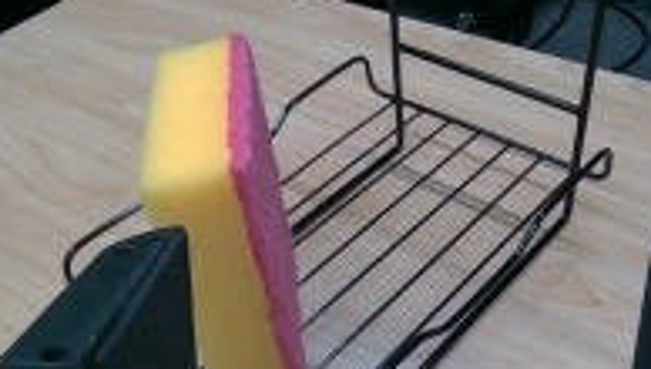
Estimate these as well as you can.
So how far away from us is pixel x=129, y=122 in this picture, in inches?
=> 18.7 in.
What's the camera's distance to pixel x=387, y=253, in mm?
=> About 352 mm.
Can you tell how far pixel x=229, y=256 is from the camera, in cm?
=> Estimated at 19.8 cm.
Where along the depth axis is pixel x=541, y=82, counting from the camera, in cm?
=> Close to 44.8 cm.
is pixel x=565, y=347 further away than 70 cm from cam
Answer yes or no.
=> No.
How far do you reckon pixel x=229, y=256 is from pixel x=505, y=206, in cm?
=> About 20.7 cm, straight-line.
